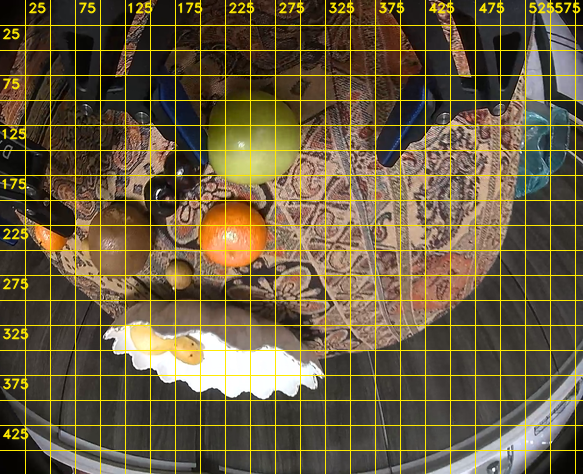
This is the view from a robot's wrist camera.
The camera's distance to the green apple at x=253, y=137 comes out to 9 cm.
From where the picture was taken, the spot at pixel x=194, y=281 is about 21 cm away.
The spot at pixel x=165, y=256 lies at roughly 18 cm from the camera.
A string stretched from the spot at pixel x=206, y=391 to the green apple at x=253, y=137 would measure 66 cm.
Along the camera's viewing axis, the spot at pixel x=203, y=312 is 18 cm out.
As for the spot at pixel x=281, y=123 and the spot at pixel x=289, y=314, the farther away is the spot at pixel x=289, y=314.
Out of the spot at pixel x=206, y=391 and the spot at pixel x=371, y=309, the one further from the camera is the spot at pixel x=206, y=391.
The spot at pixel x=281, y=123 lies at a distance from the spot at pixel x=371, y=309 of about 24 cm.
